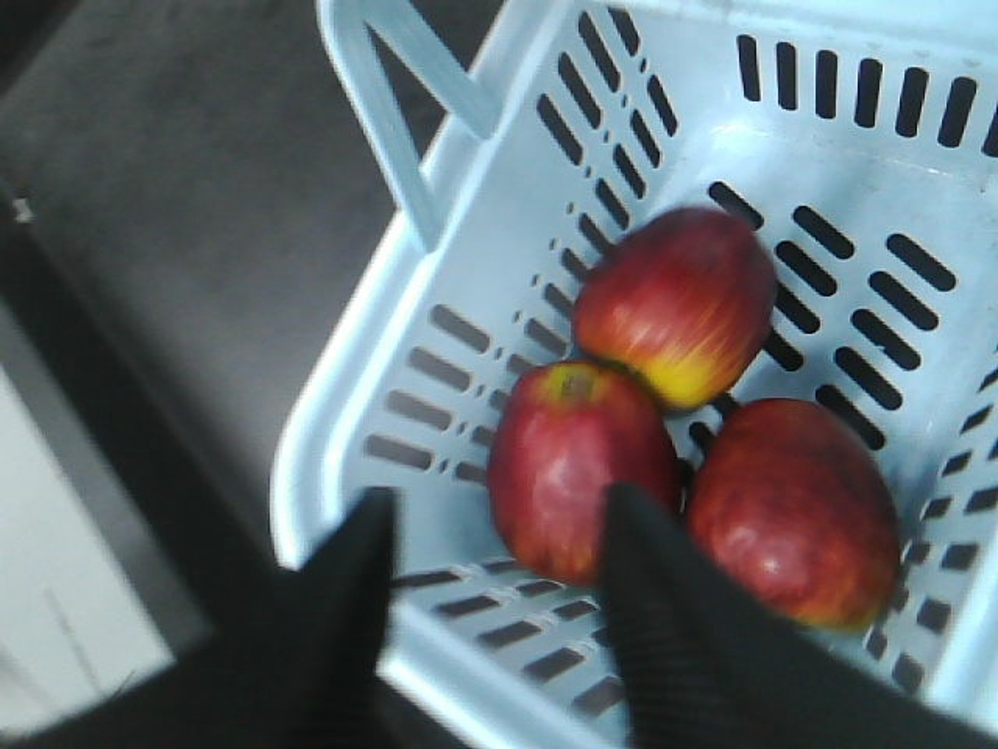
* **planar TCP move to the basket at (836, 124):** right: 14.5 centimeters, up: 4.4 centimeters
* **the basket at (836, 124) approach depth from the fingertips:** 23.7 centimeters
